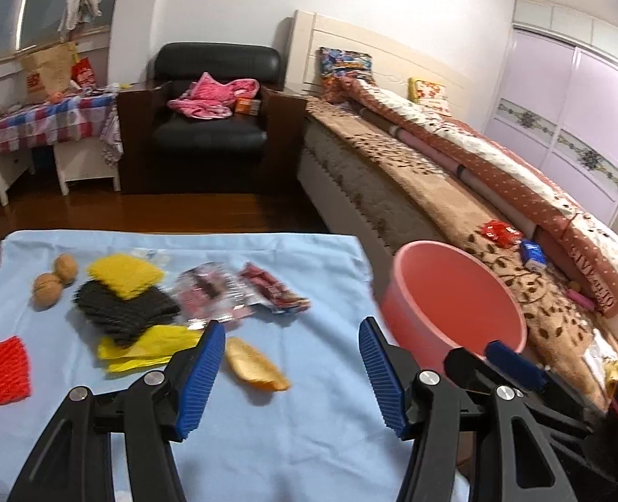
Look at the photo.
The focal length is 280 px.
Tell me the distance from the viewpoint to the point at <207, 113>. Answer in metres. roughly 1.180 m
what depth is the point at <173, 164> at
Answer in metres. roughly 1.160 m
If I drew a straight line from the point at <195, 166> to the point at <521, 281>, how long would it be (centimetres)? roughly 131.3 cm
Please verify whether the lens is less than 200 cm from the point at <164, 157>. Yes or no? yes
